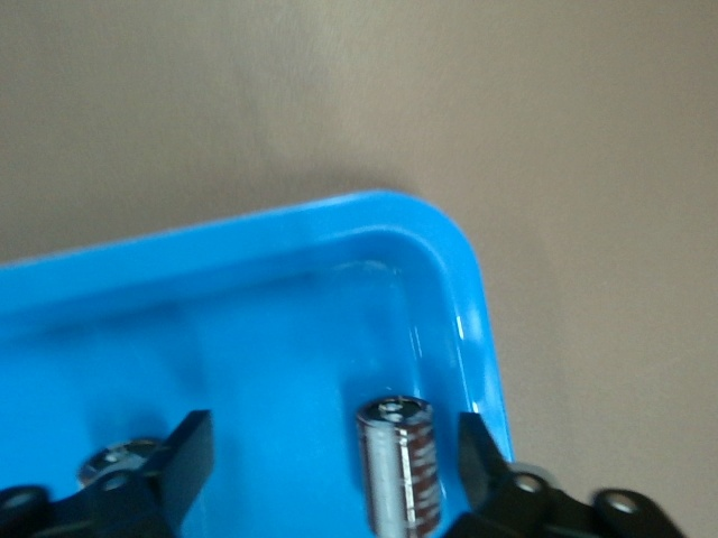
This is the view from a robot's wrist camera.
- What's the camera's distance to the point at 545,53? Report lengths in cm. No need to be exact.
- Roughly 18cm
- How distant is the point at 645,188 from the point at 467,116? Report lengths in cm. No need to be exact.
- Roughly 9cm
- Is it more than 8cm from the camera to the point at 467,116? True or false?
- True
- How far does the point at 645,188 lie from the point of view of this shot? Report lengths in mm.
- Roughly 188mm
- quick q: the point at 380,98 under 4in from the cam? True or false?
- False
